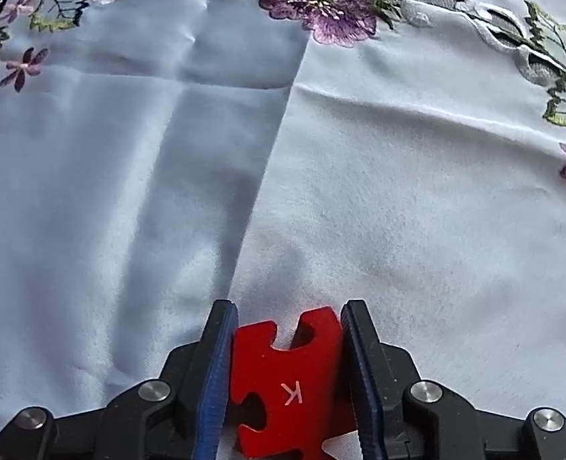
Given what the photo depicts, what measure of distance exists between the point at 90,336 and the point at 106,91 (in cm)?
10.1

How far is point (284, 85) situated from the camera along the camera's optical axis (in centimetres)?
15.8

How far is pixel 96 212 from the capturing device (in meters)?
0.14

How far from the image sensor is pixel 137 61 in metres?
0.16

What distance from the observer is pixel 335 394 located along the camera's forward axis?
10.6 cm

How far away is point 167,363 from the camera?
9.1 centimetres

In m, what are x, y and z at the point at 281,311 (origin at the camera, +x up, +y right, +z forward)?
(-0.025, 0.000, 0.125)

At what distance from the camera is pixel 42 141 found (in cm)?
14.9

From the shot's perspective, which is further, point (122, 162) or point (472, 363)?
point (122, 162)

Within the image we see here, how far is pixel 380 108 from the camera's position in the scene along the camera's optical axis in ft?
0.50

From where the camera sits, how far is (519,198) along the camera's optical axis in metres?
0.14

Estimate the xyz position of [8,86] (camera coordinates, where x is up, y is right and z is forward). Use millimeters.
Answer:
(67, -134, 159)

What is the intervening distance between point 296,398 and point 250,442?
1.8 centimetres

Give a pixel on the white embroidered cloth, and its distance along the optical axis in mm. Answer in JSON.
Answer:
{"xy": [357, 152], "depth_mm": 146}

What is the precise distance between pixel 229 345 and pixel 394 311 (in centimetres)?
5.3

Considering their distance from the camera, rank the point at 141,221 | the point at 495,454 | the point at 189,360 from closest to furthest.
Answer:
the point at 495,454 → the point at 189,360 → the point at 141,221

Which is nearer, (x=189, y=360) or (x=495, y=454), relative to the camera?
(x=495, y=454)

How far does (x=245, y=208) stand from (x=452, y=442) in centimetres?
9.7
